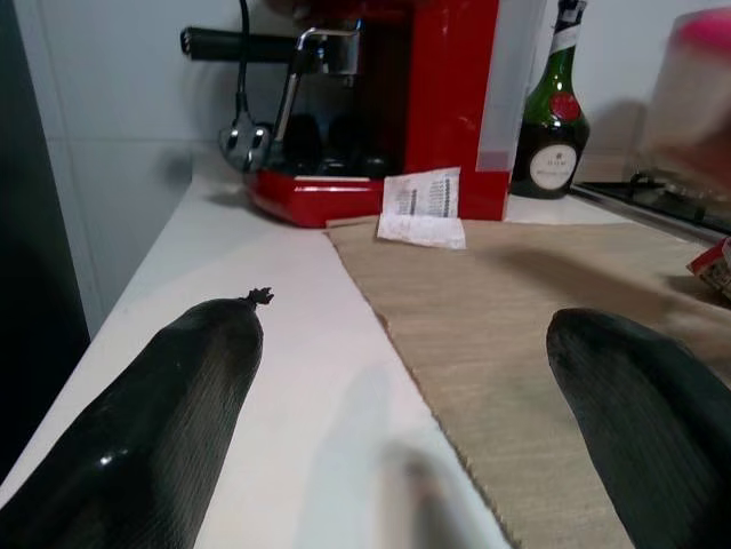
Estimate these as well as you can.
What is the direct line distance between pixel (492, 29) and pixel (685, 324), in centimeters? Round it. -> Somewhere around 27 cm.
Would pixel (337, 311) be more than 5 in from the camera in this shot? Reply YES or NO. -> YES
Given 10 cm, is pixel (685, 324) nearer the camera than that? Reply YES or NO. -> NO
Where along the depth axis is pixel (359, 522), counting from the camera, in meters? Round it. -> Close to 0.14 m.
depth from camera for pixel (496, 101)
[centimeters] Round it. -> Approximately 41 cm.
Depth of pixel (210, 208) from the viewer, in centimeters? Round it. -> 45 cm or so.
